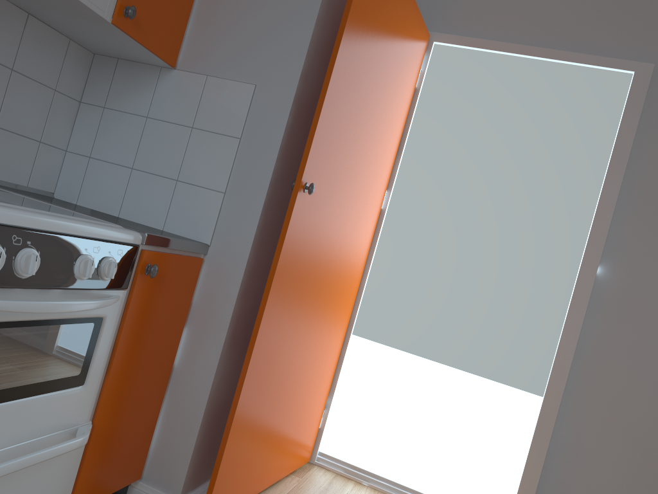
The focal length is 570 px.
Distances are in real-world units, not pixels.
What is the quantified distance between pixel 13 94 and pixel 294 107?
90 cm

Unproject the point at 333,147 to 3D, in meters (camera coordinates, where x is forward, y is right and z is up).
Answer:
(1.94, 0.07, 0.32)

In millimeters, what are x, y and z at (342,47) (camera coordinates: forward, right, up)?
(1810, 96, 612)

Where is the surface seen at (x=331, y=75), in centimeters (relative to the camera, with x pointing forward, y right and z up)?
(179, 6, 52)

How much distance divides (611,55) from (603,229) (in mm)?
748

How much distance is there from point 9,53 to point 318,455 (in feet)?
6.65

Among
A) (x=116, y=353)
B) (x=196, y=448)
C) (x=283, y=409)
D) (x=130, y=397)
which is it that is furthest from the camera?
(x=283, y=409)

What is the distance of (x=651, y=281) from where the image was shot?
229 cm

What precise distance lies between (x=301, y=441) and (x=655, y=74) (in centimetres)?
213

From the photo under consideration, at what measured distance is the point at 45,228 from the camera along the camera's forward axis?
3.91 feet

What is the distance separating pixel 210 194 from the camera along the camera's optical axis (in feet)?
6.20

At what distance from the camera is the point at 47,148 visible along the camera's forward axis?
2.01m

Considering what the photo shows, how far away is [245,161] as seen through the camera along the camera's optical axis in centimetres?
187

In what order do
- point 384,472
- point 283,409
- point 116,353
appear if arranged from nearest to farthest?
point 116,353, point 283,409, point 384,472

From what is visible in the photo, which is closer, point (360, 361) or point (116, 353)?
point (116, 353)

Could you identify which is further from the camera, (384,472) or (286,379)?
(384,472)

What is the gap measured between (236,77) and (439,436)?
23.4 feet

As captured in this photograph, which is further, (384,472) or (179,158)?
(384,472)

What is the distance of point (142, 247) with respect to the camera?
155 cm

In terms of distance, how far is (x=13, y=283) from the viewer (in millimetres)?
1130

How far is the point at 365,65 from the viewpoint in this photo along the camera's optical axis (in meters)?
2.02

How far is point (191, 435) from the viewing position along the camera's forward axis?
1831 mm

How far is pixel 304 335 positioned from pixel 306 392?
315mm
